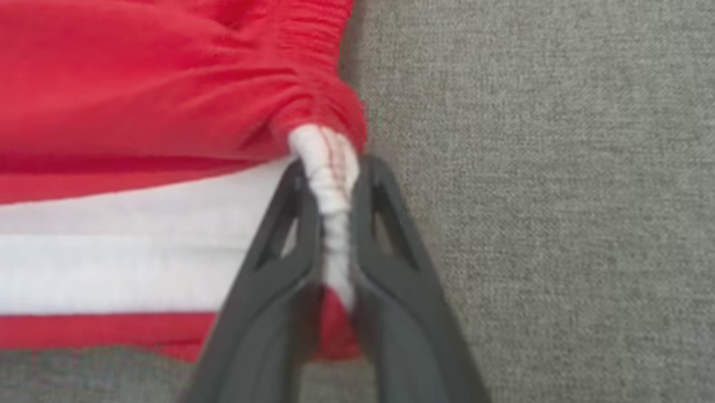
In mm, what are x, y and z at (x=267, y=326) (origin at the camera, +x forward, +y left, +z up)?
(73, 10, -14)

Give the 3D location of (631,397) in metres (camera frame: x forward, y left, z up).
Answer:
(0.116, -0.048, -0.034)

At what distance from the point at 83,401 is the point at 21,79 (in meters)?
0.07

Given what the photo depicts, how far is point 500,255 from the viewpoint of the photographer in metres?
0.13

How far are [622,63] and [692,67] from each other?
0.02 m

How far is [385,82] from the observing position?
0.518 ft

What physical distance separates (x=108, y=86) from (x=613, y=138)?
114 mm

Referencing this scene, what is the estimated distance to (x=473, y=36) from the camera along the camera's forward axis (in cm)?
15.9

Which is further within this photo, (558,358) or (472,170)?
(472,170)

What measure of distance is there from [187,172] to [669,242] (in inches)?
3.88

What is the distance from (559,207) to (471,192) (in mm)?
19

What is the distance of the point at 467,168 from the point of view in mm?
143

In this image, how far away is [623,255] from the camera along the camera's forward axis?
12.8 centimetres

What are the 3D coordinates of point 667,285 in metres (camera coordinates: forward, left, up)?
(0.124, -0.059, -0.016)

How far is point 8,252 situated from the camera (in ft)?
0.46

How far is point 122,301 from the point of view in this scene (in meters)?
0.13

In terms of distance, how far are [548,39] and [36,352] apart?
0.14m

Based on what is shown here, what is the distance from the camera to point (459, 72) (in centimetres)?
15.5

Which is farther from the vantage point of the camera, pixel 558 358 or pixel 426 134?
pixel 426 134

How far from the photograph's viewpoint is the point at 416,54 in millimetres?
161
